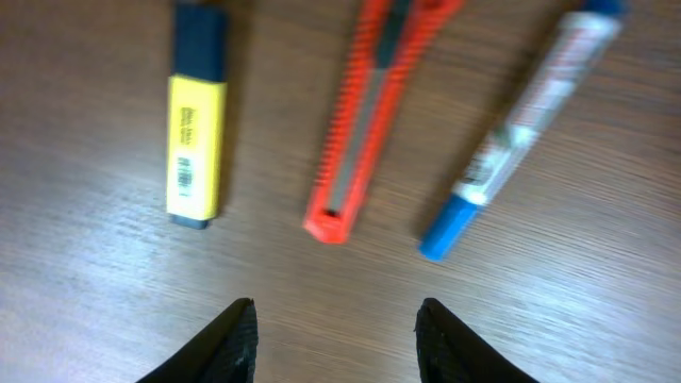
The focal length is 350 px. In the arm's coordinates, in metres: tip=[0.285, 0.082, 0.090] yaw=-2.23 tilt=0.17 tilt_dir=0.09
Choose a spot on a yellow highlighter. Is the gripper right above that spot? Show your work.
Yellow highlighter: pixel (195, 133)
Going straight down, the gripper lands at: (359, 198)
Gap right in the image ≈ -0.083 m
Gap up in the image ≈ 0.033 m
Image right, in the arm's axes = (cos(yaw), sin(yaw)) = (cos(-2.23), sin(-2.23)) = (-0.612, -0.790)
Image up, in the arm's axes = (-sin(yaw), cos(yaw)) = (0.790, -0.612)
Move = gap right · image right + gap up · image up = -0.083 · (-0.612, -0.790) + 0.033 · (0.790, -0.612) = (0.077, 0.045) m
New position = tip + move = (0.285, 0.082) + (0.077, 0.045) = (0.362, 0.127) m
Distance to move = √(0.077² + 0.045²) = 0.089 m
Lined up (within 0.02 m)? 0.089 ≥ 0.02, so no
